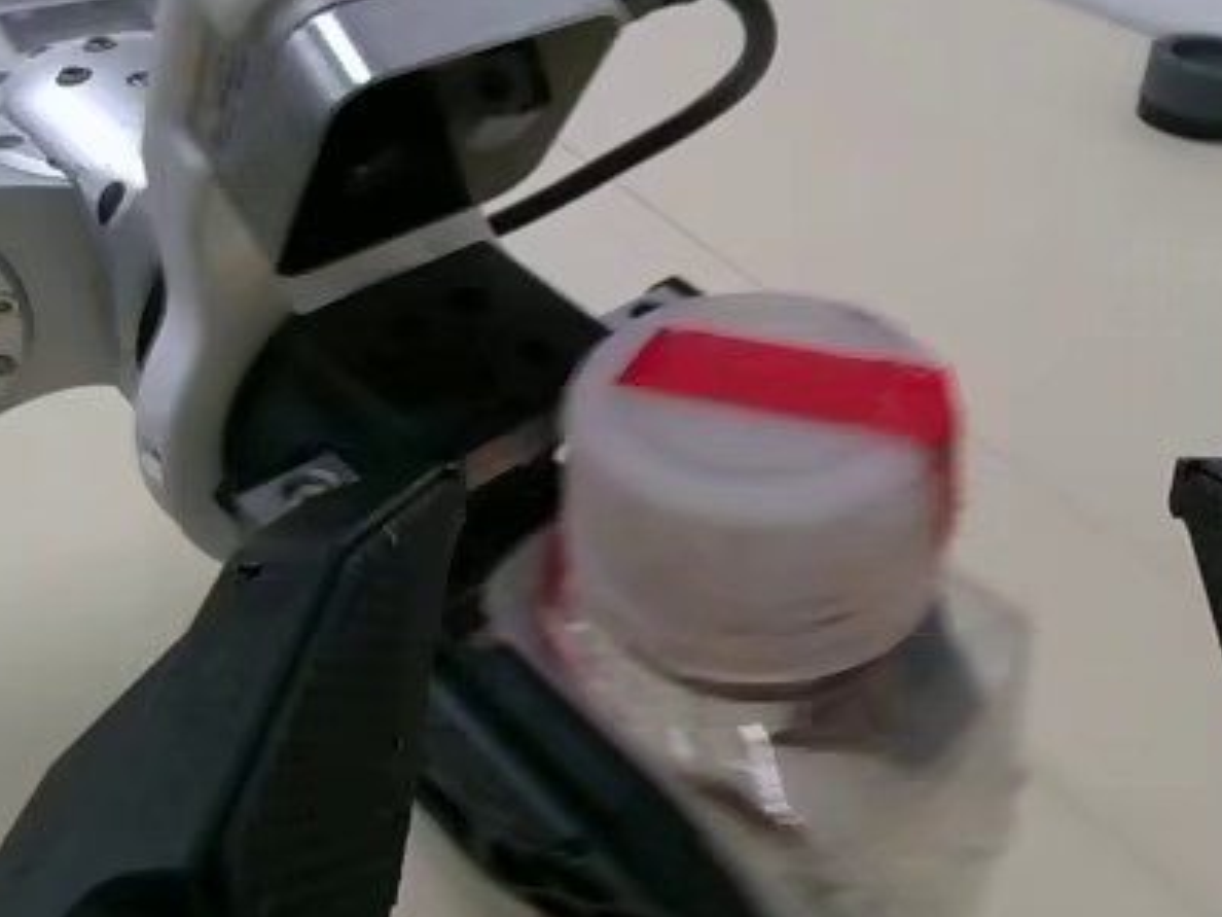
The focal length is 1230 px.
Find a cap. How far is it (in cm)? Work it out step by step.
Location: (757, 477)
Endpoints: (566, 489), (955, 489)
Size in the image = 955 − 566 = 389 px
True size ≈ 3.7 cm
Depth = focal length × true size ÷ size in the image = 1230 × 3.7 ÷ 389 = 11.7 cm
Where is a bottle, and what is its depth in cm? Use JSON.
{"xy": [745, 600], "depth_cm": 11.0}
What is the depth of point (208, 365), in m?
0.172
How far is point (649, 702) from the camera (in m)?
0.122
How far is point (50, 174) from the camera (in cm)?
20.6
